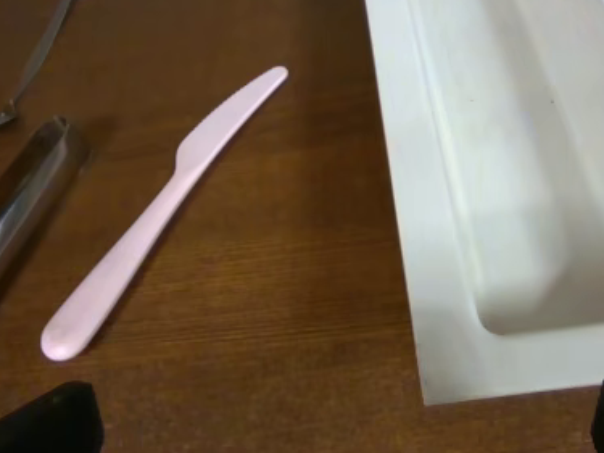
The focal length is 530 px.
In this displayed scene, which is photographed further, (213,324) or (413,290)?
(213,324)

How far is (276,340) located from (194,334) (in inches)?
1.37

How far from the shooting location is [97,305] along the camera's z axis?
0.23 meters

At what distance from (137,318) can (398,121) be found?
13.4 centimetres

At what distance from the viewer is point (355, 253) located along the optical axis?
0.22m

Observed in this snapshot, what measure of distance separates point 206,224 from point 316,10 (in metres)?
0.15

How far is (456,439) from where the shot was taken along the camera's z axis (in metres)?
0.17

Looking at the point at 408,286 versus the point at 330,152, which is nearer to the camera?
the point at 408,286

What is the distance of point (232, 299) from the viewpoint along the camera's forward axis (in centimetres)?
22.0

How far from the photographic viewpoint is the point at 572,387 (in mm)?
135

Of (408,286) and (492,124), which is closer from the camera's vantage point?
(408,286)

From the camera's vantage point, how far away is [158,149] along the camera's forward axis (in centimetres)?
27.4

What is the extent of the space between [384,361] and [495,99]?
0.439ft

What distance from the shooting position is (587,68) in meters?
0.21

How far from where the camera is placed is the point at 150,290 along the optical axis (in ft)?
0.76

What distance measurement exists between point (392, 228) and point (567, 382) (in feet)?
0.33

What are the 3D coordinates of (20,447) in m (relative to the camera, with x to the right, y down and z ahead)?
(-0.040, 0.031, 0.078)

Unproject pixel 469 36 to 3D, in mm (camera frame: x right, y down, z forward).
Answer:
(86, -98, 261)

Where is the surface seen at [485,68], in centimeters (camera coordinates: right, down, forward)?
(9.0, -7.8, 24.8)

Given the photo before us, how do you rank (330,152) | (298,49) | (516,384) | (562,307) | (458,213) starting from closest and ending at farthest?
(516,384) → (562,307) → (458,213) → (330,152) → (298,49)

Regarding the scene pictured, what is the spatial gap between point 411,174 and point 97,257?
0.500 feet

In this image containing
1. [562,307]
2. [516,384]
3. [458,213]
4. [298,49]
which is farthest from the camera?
[298,49]

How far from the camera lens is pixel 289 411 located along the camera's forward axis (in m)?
0.19
